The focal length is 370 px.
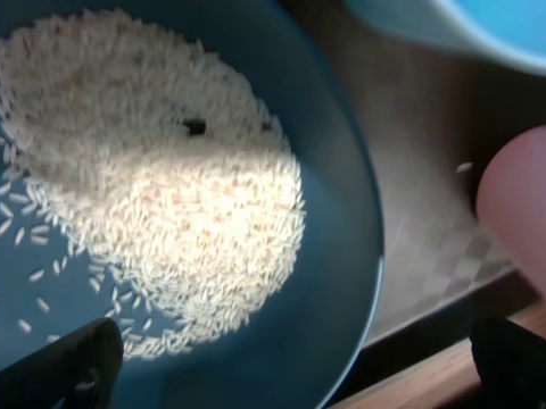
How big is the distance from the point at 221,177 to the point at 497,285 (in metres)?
0.146

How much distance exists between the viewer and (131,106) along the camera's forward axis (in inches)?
5.32

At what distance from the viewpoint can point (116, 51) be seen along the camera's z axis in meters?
0.129

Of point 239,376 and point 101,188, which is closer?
point 101,188

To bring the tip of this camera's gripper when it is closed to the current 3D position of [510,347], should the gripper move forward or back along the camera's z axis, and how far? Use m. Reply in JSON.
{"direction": "back", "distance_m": 0.018}

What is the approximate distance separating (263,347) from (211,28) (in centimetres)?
12.9

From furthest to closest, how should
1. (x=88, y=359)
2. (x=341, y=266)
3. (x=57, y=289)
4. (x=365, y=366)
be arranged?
(x=365, y=366) > (x=57, y=289) > (x=341, y=266) > (x=88, y=359)

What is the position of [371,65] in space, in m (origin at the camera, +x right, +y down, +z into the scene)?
(0.037, -0.052, 0.135)

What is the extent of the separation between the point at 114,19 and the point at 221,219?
7.8 cm

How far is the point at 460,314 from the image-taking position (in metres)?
0.181

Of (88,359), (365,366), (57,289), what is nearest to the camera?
(88,359)

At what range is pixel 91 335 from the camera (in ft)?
0.279

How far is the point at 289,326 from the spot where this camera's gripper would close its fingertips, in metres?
0.065

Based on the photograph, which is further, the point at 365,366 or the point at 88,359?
the point at 365,366

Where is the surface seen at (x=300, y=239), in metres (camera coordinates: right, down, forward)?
(0.012, 0.014, 0.152)

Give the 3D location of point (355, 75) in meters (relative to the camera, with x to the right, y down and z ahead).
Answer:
(0.031, -0.048, 0.136)

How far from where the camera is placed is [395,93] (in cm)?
14.0

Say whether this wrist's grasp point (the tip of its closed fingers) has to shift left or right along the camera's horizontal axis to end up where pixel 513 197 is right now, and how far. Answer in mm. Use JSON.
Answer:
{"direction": "right", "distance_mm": 83}

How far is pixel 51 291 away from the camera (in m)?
0.161

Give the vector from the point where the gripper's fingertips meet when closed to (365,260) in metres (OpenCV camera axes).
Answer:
(0.026, -0.015, 0.029)

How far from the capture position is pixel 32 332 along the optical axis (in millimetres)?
168

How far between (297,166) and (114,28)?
0.078 m

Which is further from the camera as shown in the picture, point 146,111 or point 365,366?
point 365,366

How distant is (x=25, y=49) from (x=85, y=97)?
22 mm

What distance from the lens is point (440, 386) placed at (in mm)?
207

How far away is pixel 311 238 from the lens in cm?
14.8

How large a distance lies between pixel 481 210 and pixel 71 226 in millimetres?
169
